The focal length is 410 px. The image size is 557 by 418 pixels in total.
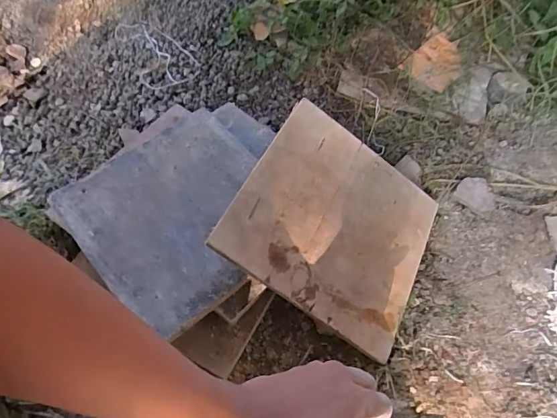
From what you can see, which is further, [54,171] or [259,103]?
[259,103]

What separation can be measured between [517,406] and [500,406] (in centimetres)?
2.0

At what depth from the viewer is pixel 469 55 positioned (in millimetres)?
700

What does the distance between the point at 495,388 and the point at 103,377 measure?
44.6cm

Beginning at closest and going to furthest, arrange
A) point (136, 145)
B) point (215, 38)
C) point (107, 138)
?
point (136, 145) < point (107, 138) < point (215, 38)

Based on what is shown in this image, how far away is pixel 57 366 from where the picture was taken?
0.717 feet

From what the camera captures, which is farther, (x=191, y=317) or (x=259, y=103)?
(x=259, y=103)

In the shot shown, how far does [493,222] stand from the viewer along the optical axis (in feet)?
1.93

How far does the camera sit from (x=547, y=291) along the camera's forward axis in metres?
0.54

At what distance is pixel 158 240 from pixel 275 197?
0.501ft

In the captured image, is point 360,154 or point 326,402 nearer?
point 326,402

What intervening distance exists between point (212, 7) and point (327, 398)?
2.356 feet

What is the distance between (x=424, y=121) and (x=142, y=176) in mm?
441

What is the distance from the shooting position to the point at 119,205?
0.52 metres

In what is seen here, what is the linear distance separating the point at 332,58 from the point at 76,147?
444mm

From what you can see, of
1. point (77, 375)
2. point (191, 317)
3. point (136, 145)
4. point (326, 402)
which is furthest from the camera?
point (136, 145)

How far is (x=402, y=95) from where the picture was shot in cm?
69.3

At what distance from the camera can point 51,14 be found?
77.4 cm

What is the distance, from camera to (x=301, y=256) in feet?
1.58

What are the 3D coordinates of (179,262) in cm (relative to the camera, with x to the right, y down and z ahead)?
(-11.7, 6.3, 48.9)

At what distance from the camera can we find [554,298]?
53.1 centimetres

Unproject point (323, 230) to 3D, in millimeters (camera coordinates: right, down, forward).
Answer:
(55, 27, 503)

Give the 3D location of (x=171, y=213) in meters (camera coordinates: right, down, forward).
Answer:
(-0.134, 0.005, 0.519)
